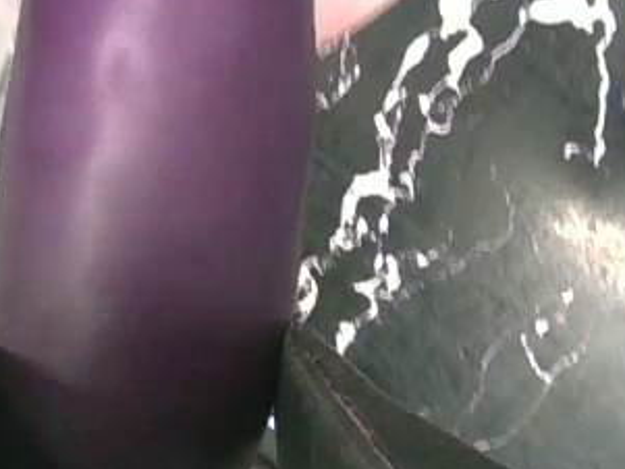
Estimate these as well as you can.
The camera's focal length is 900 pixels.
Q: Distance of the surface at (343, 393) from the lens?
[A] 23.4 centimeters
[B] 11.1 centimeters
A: [B] 11.1 centimeters
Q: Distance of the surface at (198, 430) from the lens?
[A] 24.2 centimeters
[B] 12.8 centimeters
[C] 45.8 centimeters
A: [B] 12.8 centimeters
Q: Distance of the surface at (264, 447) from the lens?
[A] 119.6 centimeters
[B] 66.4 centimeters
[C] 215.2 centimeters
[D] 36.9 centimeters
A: [D] 36.9 centimeters
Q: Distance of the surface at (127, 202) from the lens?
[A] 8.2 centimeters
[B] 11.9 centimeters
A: [B] 11.9 centimeters
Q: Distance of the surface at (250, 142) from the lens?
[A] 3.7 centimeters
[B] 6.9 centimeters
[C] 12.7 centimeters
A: [C] 12.7 centimeters
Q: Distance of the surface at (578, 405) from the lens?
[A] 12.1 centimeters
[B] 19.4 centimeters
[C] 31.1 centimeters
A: [C] 31.1 centimeters
